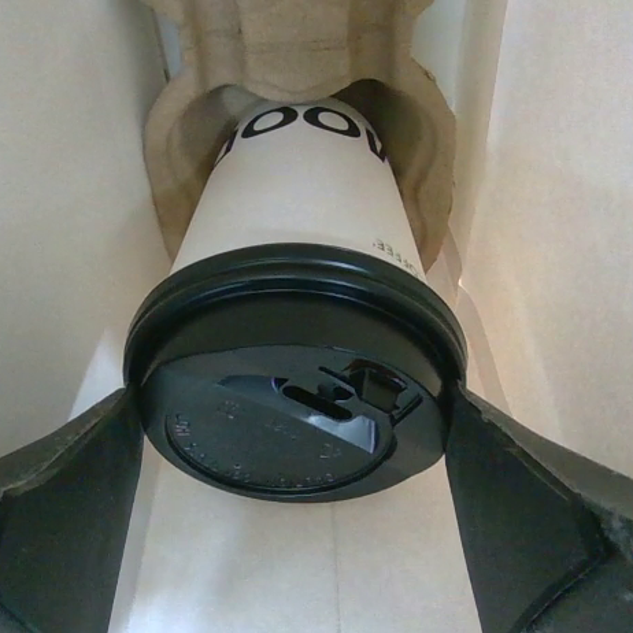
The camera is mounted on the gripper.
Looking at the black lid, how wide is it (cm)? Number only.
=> 7.9
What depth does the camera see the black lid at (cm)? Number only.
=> 12.0
